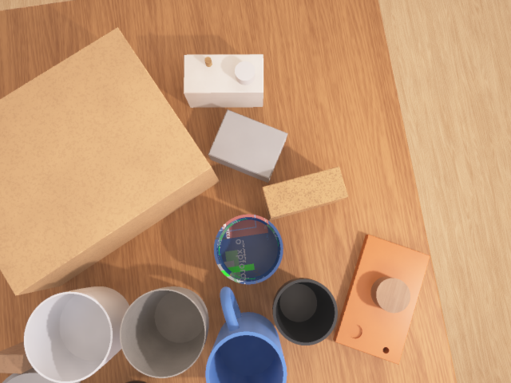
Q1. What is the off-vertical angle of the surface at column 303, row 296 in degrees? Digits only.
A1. 90

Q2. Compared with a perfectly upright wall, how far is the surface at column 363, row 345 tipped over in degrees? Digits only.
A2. 90

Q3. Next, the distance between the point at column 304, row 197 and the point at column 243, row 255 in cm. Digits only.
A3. 10

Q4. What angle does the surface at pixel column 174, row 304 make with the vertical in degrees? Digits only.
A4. 90

